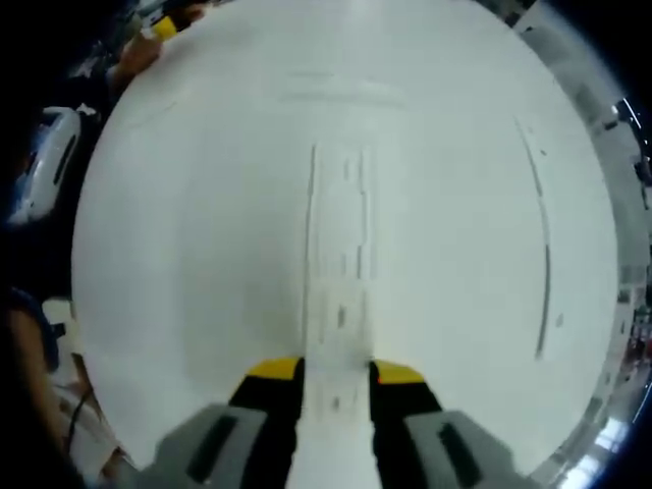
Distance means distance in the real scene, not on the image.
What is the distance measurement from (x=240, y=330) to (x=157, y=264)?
0.263 ft

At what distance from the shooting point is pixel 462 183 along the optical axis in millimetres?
132

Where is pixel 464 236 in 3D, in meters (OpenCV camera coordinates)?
(0.092, -0.016, 0.130)

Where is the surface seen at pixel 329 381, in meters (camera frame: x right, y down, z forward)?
(-0.002, 0.072, 0.112)

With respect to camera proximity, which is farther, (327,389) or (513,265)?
(513,265)

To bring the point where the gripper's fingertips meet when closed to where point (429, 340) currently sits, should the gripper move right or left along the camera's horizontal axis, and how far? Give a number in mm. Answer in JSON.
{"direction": "right", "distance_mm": 52}

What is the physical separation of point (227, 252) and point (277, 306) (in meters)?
0.045

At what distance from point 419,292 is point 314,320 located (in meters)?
0.066

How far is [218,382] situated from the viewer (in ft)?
0.376

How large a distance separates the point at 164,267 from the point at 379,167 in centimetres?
16.2

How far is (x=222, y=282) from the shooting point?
0.389ft

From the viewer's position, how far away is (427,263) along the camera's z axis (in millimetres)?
127

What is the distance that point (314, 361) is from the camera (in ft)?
0.370

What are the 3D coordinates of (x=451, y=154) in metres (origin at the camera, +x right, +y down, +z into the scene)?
(0.092, -0.082, 0.133)

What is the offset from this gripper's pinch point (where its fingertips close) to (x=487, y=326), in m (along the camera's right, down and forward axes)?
(0.108, -0.004, 0.001)

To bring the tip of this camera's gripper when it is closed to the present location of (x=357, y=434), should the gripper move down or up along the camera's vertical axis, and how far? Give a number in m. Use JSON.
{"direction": "down", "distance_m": 0.067}

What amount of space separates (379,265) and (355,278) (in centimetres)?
1.7

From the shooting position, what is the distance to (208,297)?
11.7 centimetres

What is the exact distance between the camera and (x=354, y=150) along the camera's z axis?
0.417ft

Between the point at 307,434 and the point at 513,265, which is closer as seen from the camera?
the point at 307,434

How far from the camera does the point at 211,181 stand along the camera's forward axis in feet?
0.396

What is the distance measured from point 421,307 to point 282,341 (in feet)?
0.289

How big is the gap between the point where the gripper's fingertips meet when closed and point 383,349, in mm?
21

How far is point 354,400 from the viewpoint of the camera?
0.369 ft
